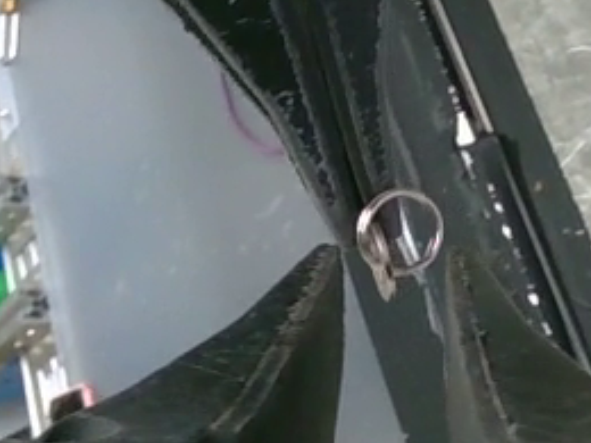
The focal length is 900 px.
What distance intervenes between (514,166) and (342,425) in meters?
0.197

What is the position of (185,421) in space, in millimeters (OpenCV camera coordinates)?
(-9, 17, 82)

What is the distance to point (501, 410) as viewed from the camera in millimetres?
82

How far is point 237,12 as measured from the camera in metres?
0.130

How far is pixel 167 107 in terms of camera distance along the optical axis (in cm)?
71.5

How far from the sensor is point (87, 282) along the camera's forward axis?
0.809 m

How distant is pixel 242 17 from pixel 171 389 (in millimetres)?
60

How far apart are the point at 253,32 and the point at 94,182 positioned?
0.691 meters

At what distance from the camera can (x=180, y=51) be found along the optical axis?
2.304ft

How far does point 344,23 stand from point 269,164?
18.75 inches

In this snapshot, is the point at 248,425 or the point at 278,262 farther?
the point at 278,262

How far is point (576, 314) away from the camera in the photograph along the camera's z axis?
42.5cm

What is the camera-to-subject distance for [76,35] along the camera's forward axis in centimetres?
84.2

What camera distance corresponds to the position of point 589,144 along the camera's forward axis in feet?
1.373

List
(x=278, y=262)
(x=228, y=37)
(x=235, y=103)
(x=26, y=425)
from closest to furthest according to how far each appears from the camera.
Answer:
(x=228, y=37), (x=278, y=262), (x=235, y=103), (x=26, y=425)

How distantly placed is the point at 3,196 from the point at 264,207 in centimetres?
39.0

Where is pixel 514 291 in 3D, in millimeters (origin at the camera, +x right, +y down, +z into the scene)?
(113, 36, 454)

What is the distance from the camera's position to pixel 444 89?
0.492 metres

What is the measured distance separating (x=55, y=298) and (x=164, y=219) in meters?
0.197

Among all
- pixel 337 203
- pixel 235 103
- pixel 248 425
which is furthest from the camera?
pixel 235 103

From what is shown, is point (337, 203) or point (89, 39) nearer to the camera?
point (337, 203)

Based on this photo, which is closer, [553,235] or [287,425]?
[287,425]

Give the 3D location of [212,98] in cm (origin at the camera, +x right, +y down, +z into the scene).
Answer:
(-6.0, -9.0, 66.6)
